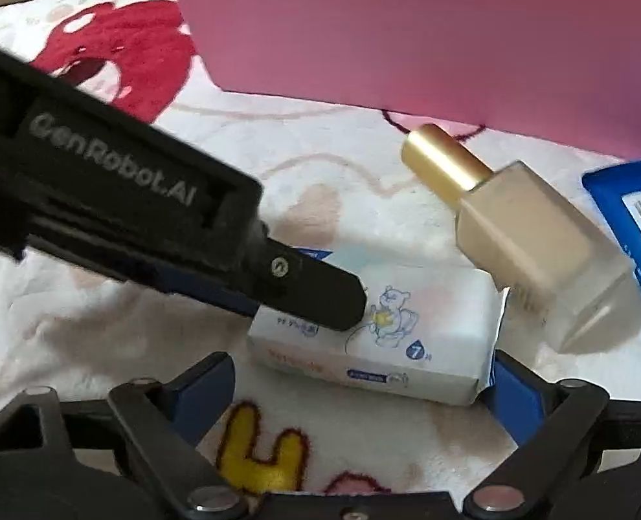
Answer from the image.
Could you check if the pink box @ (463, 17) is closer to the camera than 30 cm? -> Yes.
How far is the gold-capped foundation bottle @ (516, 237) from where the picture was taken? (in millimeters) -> The gold-capped foundation bottle @ (516, 237) sits about 143 mm away.
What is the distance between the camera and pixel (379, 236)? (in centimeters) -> I'd estimate 17.7 cm.
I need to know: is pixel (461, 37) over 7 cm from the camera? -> Yes.
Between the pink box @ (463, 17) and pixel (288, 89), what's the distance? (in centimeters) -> roughly 10.3 cm
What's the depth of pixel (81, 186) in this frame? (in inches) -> The depth is 3.2 in.
